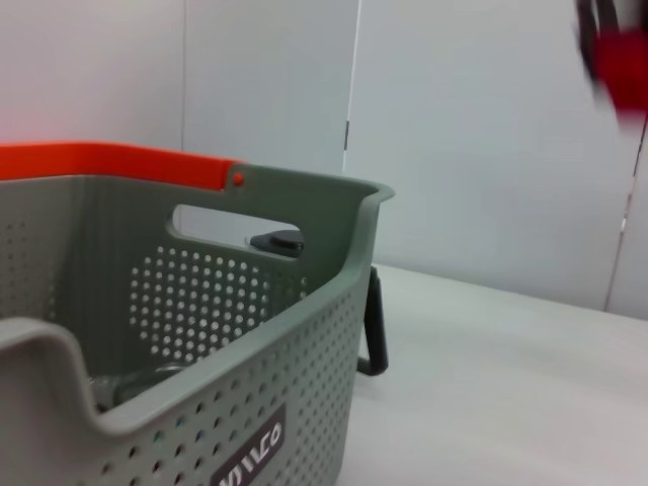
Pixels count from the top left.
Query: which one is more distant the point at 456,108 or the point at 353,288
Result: point at 456,108
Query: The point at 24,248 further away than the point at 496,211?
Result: No
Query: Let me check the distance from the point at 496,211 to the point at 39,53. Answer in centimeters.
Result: 58.6
